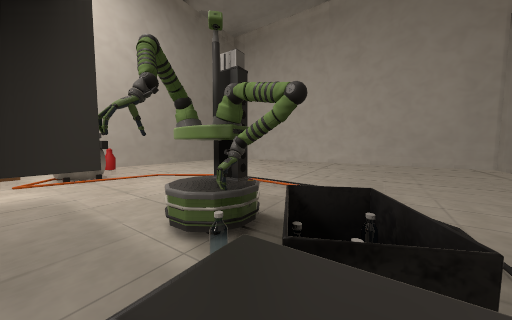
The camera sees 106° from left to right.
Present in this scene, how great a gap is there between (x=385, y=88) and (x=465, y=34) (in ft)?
5.596

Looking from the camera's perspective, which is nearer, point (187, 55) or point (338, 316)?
point (338, 316)

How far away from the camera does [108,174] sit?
3407mm

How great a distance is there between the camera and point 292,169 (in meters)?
4.213

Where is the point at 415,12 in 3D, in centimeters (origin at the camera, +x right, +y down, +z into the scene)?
(386.2, -357.1, 470.4)

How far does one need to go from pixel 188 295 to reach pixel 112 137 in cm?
548.3

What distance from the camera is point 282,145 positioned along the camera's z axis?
269.65 inches

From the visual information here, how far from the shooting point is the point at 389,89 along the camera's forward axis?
5074mm

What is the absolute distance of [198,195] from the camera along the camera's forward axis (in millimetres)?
1037

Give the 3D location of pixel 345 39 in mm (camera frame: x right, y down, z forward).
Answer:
(2564, -3452, 5567)

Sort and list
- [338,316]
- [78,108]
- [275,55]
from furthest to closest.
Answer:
[275,55] > [78,108] > [338,316]

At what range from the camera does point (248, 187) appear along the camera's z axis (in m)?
1.174

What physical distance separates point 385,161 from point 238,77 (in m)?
5.330

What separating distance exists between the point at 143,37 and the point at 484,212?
261.9 centimetres

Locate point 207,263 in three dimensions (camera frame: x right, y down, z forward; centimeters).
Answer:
(-1.2, 2.6, 5.0)

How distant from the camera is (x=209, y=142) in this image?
6.883m

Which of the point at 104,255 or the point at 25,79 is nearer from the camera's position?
the point at 25,79

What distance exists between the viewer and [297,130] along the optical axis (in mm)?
6514

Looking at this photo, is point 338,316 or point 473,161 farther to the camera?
point 473,161

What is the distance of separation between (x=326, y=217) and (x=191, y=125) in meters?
0.991

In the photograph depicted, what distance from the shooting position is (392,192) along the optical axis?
7.046ft

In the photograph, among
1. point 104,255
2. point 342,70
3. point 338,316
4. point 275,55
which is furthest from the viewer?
point 275,55

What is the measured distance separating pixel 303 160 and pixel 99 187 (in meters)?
5.390
